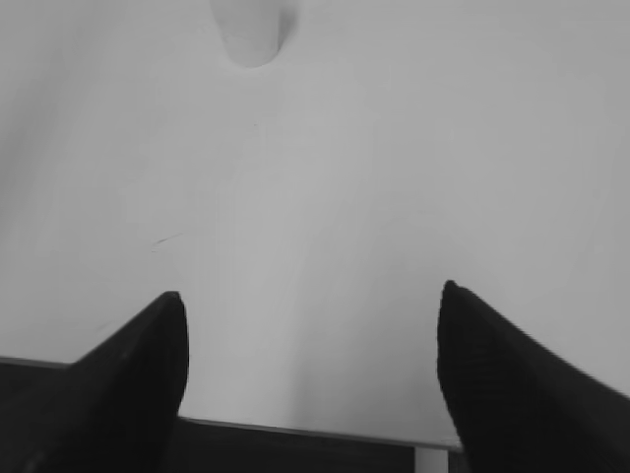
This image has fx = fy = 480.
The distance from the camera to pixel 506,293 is 0.35 meters.
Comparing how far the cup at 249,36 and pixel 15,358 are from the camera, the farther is the cup at 249,36.
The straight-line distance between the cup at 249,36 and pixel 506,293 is 0.31 meters.
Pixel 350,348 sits 0.33 meters from the camera.
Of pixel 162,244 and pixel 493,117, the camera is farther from pixel 493,117.
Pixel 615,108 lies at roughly 0.45 meters from the camera.
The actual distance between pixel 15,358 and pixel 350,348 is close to 0.22 meters.
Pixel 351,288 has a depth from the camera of 0.35 meters.
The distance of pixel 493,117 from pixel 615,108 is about 0.11 meters.
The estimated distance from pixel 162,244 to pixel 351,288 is 0.15 meters.
